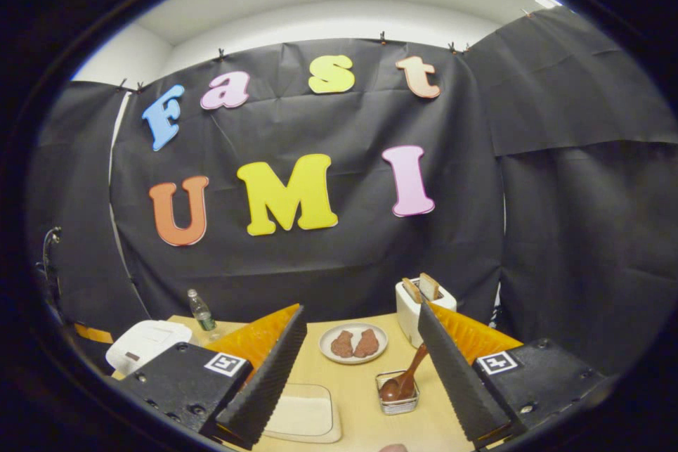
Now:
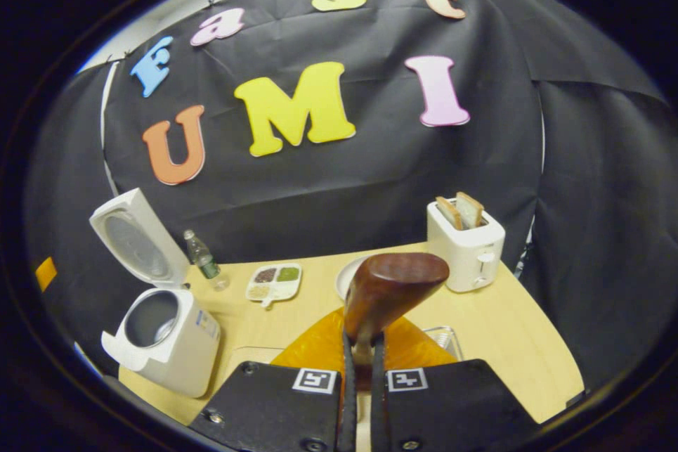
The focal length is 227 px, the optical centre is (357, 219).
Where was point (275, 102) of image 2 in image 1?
[271, 188]
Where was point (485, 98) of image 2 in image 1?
[451, 182]
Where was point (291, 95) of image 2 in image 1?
[285, 184]
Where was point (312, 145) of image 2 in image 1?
[301, 231]
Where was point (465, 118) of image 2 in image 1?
[430, 207]
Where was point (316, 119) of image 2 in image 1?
[305, 208]
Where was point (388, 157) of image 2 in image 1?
[365, 242]
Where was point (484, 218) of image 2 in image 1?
[440, 293]
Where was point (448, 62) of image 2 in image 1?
[419, 151]
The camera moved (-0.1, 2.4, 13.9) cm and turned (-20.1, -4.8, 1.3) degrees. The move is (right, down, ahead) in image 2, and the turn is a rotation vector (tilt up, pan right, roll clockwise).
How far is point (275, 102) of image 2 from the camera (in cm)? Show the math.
In image 1: (271, 188)
Lens distortion: too large to triangulate
Depth ≈ 59.1 cm
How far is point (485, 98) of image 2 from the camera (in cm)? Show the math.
In image 1: (451, 182)
Lens distortion: too large to triangulate
Depth ≈ 60.3 cm
